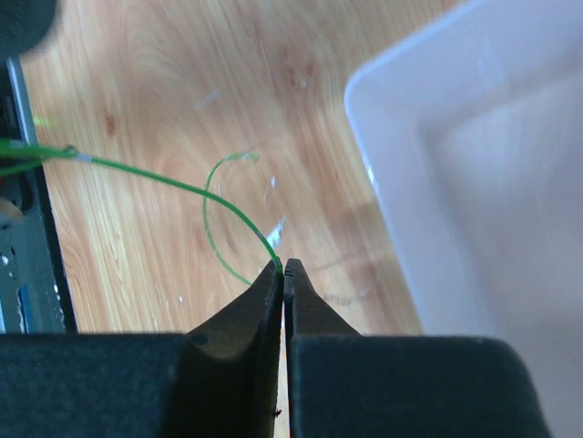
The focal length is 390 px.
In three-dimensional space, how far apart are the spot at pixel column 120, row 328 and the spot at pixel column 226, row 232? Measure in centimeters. 13.3
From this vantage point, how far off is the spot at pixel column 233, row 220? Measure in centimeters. 22.2
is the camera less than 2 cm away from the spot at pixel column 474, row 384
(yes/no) No
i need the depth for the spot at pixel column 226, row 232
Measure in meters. 0.225
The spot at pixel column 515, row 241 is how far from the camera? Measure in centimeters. 13.8
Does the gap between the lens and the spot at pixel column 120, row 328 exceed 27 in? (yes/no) No
